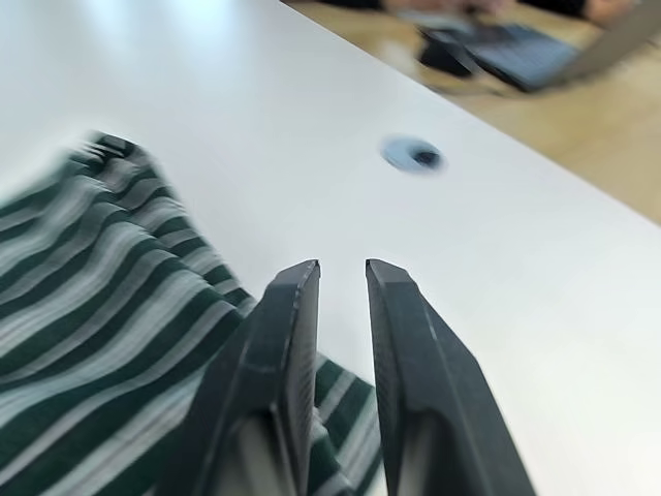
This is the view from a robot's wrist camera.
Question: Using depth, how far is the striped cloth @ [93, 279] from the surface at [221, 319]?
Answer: 7.3 centimetres

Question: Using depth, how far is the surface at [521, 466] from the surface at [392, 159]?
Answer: 26.6 centimetres

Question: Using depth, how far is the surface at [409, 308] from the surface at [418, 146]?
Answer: 27.1 centimetres

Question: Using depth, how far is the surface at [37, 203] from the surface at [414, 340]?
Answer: 23.9 centimetres

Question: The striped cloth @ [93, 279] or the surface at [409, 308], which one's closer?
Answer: the surface at [409, 308]

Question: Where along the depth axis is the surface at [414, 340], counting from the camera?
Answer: 6.2 centimetres

